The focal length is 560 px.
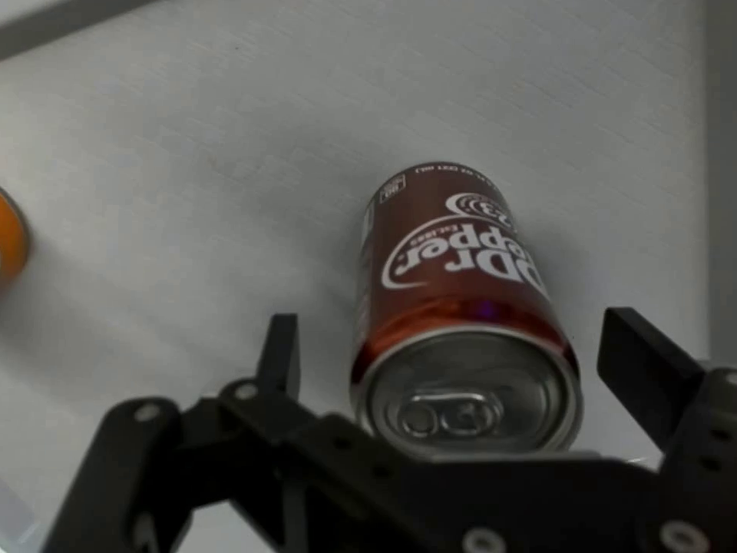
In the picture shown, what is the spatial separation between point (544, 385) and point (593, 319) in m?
0.127

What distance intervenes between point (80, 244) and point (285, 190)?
9.3 cm

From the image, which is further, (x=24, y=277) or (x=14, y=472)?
(x=14, y=472)

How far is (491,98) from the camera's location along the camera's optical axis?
0.199 meters

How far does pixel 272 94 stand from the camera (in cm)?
20.0

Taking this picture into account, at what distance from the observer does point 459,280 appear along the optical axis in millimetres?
139

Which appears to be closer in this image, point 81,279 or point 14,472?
point 81,279

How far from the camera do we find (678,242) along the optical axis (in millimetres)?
227

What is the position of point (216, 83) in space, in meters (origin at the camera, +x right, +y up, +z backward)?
(-0.055, 0.069, -0.198)

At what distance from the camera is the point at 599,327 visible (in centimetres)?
24.9

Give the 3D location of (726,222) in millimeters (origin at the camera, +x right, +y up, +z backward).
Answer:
(134, 20, -216)

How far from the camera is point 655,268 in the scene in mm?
233

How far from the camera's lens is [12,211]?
0.222m

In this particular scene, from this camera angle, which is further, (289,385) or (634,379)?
(634,379)

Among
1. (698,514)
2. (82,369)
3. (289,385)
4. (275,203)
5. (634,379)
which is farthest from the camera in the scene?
(82,369)

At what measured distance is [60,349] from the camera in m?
0.263

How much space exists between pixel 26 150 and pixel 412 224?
0.512 feet

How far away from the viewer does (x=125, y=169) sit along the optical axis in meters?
0.216

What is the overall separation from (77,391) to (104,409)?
0.055 ft

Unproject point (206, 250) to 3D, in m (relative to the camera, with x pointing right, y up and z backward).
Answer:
(-0.069, 0.011, -0.234)

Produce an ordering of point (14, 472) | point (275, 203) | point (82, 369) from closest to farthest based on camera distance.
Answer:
point (275, 203) → point (82, 369) → point (14, 472)

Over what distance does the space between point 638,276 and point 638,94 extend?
75mm

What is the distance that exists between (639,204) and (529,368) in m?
0.120
